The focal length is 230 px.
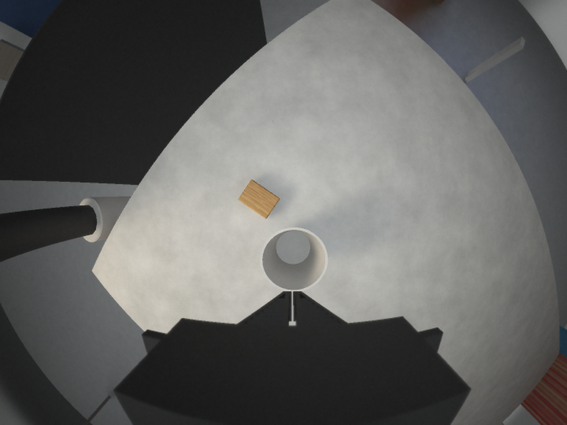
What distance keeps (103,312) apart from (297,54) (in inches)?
75.80

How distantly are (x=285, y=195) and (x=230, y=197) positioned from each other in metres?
0.084

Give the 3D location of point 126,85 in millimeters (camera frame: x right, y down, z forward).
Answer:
(-430, -348, 448)

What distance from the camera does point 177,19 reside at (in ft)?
1.303

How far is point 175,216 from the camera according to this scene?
345 millimetres

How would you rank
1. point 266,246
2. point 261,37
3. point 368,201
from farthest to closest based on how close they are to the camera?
point 261,37, point 368,201, point 266,246

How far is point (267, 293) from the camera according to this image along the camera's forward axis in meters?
0.350

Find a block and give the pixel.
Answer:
(258, 198)

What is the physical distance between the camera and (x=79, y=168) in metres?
0.492

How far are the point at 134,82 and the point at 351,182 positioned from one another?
624mm

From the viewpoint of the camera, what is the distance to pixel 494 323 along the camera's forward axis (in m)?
0.344

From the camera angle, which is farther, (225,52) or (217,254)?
(225,52)

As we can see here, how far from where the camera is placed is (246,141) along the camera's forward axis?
0.333m

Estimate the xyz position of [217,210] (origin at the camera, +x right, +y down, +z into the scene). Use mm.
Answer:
(-102, -3, 342)

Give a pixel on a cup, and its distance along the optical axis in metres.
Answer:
(294, 259), 0.340 metres

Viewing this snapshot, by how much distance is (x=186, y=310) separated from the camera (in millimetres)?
357

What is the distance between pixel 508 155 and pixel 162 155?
70.7 cm

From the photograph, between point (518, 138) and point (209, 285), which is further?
point (518, 138)

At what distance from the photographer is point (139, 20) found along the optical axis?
1.029ft
